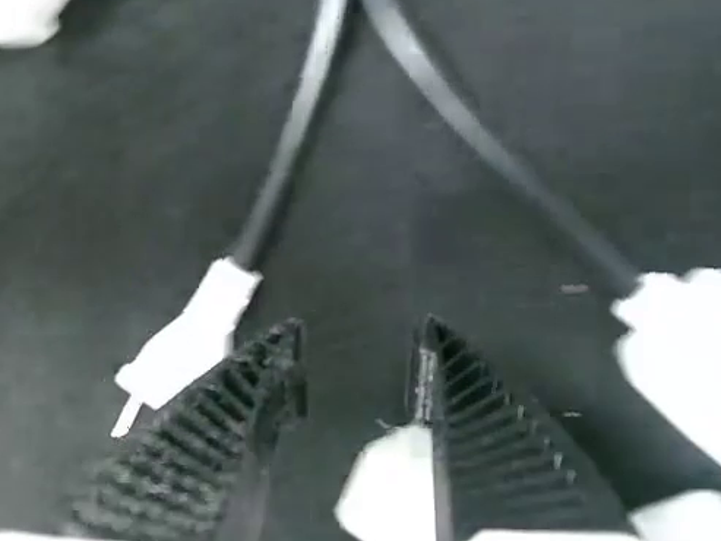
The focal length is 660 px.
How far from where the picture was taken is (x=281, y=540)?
18.1 centimetres

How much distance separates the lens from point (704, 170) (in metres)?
0.136

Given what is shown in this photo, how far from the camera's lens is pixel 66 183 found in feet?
0.533

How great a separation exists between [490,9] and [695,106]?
0.148ft

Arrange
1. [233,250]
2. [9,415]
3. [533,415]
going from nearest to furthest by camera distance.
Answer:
[533,415], [233,250], [9,415]

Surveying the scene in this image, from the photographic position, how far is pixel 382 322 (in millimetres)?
158

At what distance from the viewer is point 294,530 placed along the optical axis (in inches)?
7.06

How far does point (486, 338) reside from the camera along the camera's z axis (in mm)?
154

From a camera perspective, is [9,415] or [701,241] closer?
[701,241]

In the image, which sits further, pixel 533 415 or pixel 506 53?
pixel 506 53

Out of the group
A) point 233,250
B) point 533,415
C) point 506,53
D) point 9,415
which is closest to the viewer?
point 533,415

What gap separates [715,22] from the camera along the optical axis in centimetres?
12.8

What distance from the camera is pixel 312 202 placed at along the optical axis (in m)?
0.153

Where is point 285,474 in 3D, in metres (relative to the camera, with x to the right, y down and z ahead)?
(-0.020, 0.053, 0.175)

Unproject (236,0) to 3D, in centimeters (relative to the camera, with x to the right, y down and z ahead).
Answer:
(-2.7, -5.8, 14.3)

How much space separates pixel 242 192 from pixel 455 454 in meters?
0.084

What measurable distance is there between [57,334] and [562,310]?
128 mm

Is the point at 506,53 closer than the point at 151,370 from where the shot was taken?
Yes

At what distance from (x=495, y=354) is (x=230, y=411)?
0.231ft

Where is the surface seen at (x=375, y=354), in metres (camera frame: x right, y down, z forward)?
(0.004, 0.020, 0.161)

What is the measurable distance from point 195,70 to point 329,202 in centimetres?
4.2

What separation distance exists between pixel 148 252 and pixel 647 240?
4.54 inches

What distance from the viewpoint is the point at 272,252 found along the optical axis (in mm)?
158
